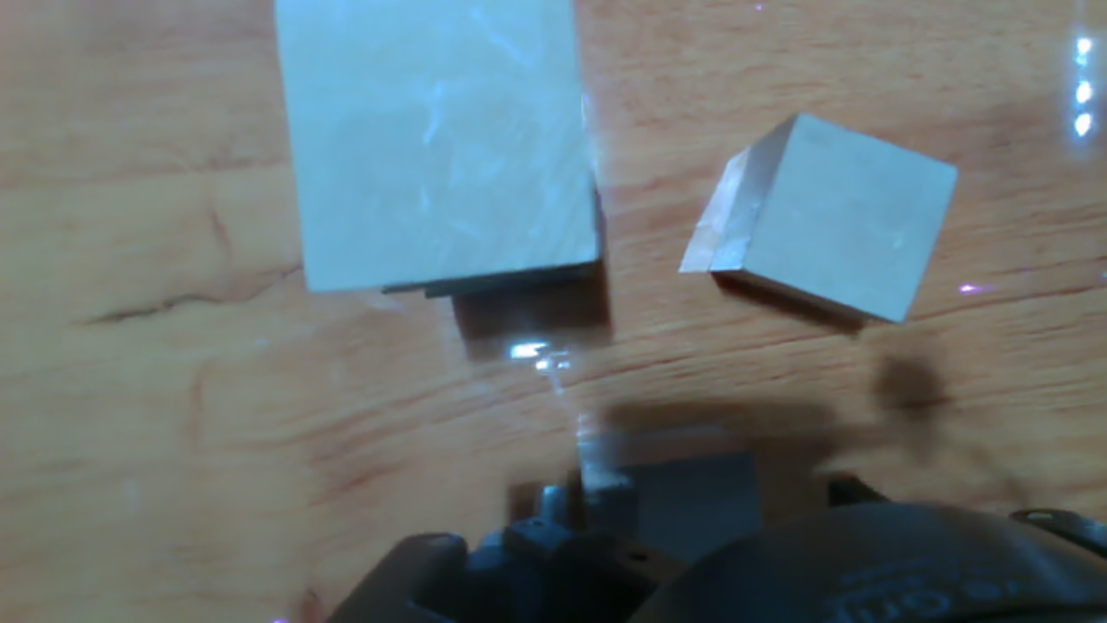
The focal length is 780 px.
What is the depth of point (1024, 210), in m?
0.331
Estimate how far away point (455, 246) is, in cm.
15.3
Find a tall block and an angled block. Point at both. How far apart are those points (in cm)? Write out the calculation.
Tall block: at (433, 141), depth ~ 15.2 cm
Angled block: at (831, 218), depth ~ 26.9 cm
Difference in the image plane ~ 11.7 cm
Depth difference = 26.9 - 15.2 = 11.7 cm
Distance = sqrt(difference in the image plane**2 + depth difference**2) = sqrt(11.7**2 + 11.7**2) = 16.5 cm
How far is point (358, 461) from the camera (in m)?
0.333
